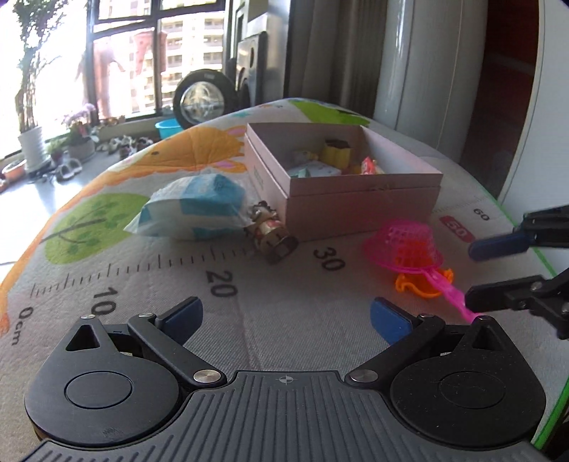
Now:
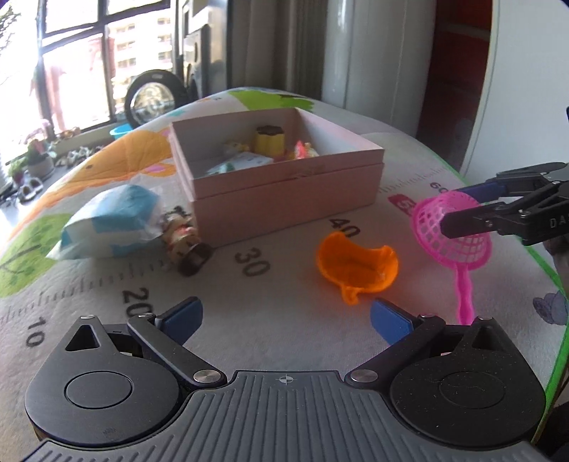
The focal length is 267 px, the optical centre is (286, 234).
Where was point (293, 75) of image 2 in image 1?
[349, 92]
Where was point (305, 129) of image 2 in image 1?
[368, 146]
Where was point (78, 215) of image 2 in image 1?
[160, 195]
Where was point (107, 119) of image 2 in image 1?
[153, 112]
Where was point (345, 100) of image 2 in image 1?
[396, 121]
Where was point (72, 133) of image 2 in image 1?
[116, 120]
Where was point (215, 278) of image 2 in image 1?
[296, 269]
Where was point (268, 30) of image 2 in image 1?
[327, 45]
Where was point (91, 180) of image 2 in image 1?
[158, 166]
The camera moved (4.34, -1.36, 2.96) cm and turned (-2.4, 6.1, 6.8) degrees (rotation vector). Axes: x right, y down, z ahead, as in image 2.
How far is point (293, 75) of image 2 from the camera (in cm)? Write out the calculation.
In image 1: (349, 92)
Lens distortion: too large to triangulate
Depth by eye ≈ 75.0 cm
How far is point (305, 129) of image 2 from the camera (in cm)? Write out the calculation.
In image 1: (368, 146)
Lens distortion: too large to triangulate
Depth by eye ≈ 37.6 cm
